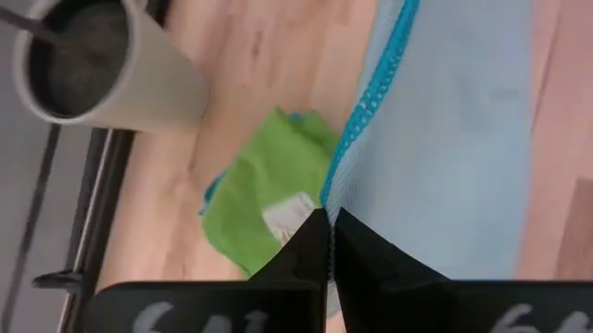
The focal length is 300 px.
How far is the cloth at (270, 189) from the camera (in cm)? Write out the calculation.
Real span ≈ 17.0 cm
Endpoints: (220, 252), (325, 123)
Span in the image = √((325 − 220)² + (252 − 123)²) = 166 px
Depth = focal length × real span / span in the image = 300 × 17.0 / 166 = 30.7 cm
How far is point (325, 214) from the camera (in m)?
0.099
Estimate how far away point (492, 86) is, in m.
0.282
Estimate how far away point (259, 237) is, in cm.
30.2
